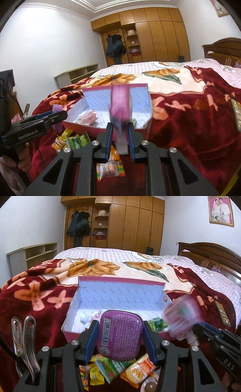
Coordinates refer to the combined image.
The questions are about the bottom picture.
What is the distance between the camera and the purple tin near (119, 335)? 10.2 cm
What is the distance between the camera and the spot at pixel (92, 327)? 9.9 cm
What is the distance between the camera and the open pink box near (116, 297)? 33.5 cm
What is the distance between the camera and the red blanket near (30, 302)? 24.8 cm
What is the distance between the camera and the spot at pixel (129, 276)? 57.2 cm
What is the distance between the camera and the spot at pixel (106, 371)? 14.8 cm
